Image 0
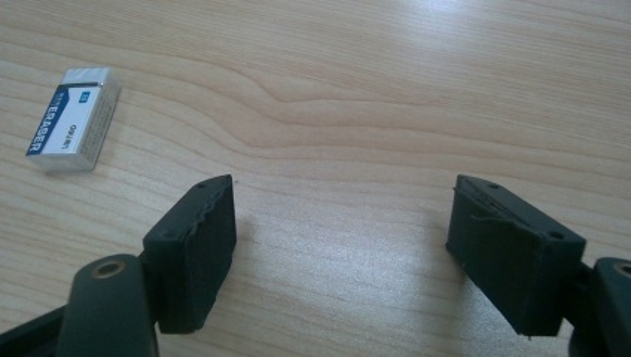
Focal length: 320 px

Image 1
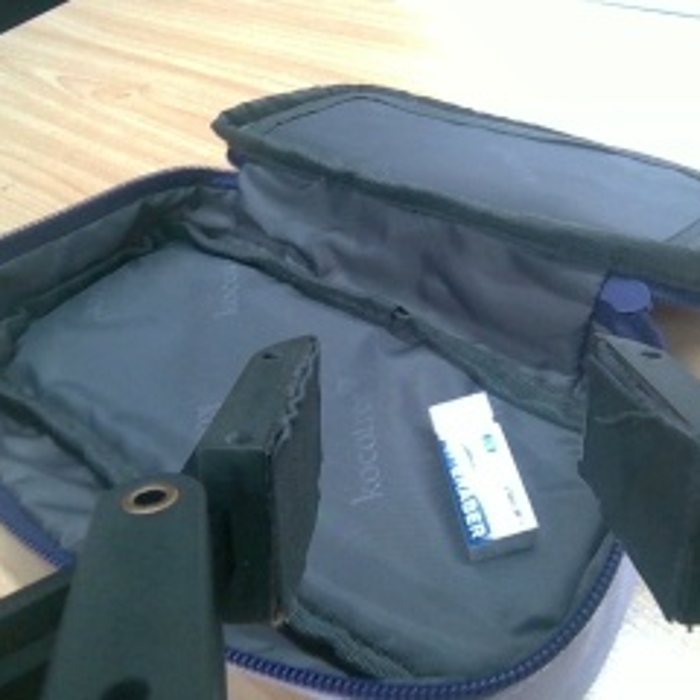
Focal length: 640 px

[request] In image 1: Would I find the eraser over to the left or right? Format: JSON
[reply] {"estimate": "right"}
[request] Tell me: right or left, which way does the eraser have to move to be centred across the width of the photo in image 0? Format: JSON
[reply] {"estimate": "right"}
